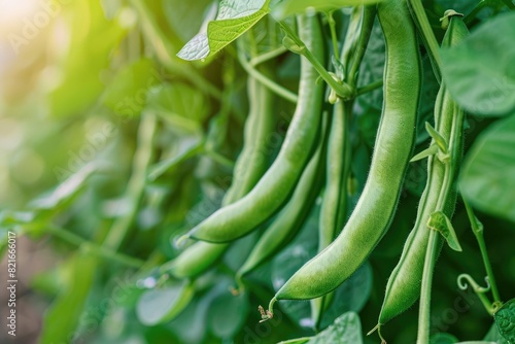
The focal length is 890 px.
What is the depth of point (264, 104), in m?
0.529
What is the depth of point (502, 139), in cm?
30.9
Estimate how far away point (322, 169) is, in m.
0.454
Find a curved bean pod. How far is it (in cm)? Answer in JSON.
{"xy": [431, 196], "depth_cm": 37.5}
